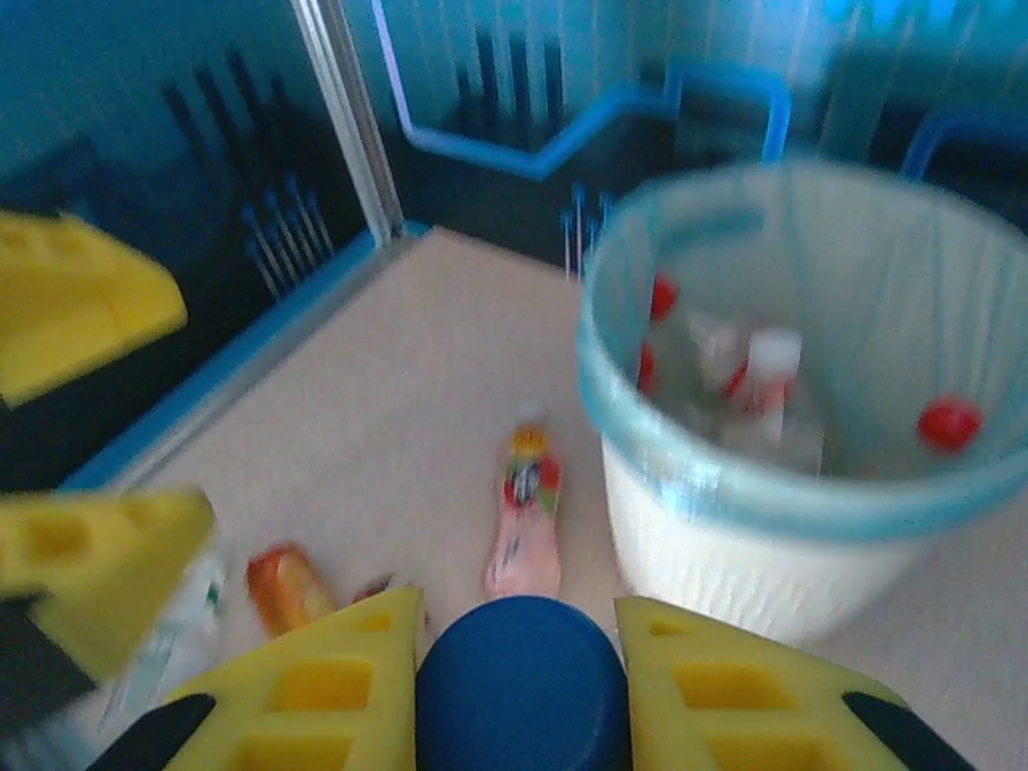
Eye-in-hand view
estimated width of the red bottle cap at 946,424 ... 3.2 centimetres
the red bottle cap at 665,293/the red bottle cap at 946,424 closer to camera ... The red bottle cap at 946,424
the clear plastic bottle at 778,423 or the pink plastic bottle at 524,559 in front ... The clear plastic bottle
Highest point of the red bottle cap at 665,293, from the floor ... 25.7 centimetres
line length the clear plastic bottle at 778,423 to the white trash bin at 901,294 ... 12.0 centimetres
